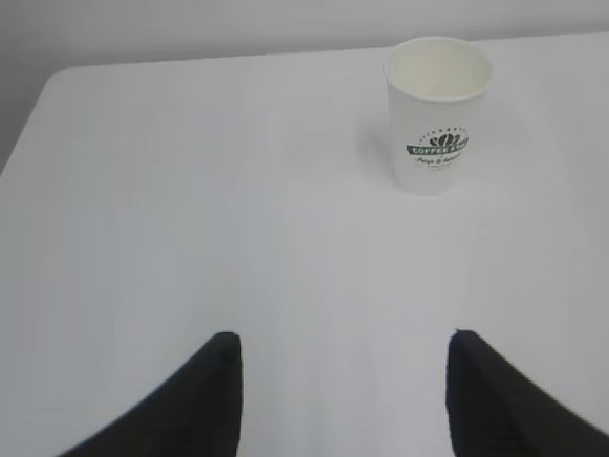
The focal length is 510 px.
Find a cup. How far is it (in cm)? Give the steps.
Pixel: (438, 75)
Edges: (436, 37), (448, 184)
Size in pixels = sqrt((448 - 436)^2 + (184 - 37)^2) = 147 px
Physical size ≈ 12.7 cm
Distance = focal length * physical size / size in pixels = 510 * 12.7 / 147 = 44.1 cm
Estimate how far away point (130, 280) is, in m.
0.430
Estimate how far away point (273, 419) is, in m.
0.353
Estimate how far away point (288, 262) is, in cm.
43.7
